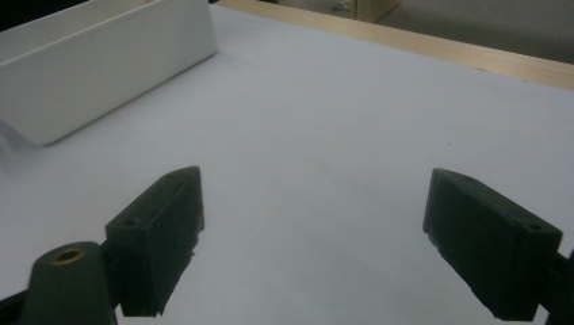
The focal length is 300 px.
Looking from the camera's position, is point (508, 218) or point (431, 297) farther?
point (431, 297)

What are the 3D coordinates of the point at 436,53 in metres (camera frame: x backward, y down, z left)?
(-0.396, -0.147, -0.203)

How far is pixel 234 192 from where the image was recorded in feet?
0.835

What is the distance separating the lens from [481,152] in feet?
0.813

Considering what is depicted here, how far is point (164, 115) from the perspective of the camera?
344 mm

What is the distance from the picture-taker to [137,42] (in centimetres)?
34.5

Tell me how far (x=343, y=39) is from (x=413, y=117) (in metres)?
0.183

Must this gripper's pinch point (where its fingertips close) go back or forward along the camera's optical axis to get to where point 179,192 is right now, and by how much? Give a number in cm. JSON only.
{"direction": "back", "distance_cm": 3.3}

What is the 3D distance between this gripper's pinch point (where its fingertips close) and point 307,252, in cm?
11.4

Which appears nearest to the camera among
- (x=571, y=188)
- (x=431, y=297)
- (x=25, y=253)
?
(x=431, y=297)

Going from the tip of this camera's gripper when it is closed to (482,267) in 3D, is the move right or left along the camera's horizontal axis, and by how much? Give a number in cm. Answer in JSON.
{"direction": "right", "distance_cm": 4.0}

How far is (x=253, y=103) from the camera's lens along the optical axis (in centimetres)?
33.7

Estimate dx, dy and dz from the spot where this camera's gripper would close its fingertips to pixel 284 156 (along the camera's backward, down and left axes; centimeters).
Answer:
(-16.4, -1.2, 1.0)

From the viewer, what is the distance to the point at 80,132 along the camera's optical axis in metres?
0.342

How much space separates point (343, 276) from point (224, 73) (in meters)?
0.299

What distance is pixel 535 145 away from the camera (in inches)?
9.63

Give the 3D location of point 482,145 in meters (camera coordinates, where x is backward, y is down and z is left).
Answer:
(-0.253, -0.014, -0.169)

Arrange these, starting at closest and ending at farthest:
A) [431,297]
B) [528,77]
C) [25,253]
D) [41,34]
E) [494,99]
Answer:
1. [431,297]
2. [25,253]
3. [494,99]
4. [528,77]
5. [41,34]

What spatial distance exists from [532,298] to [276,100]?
0.296 metres

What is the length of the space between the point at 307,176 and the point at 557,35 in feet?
6.699

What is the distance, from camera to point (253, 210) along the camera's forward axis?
24.0 cm

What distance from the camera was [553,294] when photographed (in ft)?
0.203

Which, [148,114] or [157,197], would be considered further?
[148,114]

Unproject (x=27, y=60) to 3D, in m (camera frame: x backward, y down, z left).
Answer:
(-0.282, -0.098, 0.250)

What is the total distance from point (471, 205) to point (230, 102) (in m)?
0.304

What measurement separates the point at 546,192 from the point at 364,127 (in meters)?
0.147

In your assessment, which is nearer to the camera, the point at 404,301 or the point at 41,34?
the point at 404,301
